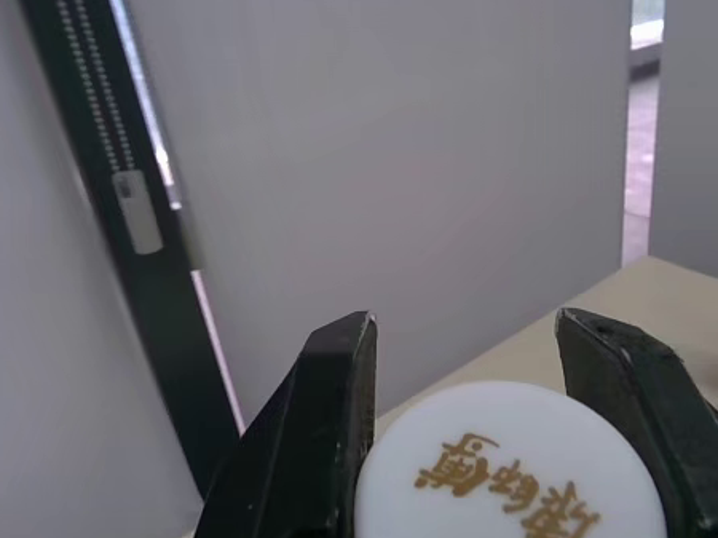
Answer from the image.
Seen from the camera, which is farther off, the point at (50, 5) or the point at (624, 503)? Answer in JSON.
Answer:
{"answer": "point at (50, 5)"}
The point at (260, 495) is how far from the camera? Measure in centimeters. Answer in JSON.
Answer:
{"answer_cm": 6.2}
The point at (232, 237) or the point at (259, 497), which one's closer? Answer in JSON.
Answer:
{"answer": "point at (259, 497)"}
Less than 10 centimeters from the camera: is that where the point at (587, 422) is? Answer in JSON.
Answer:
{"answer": true}
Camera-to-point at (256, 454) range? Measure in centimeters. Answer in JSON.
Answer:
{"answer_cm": 6.6}
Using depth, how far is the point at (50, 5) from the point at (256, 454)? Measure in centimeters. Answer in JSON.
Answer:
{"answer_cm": 51.4}
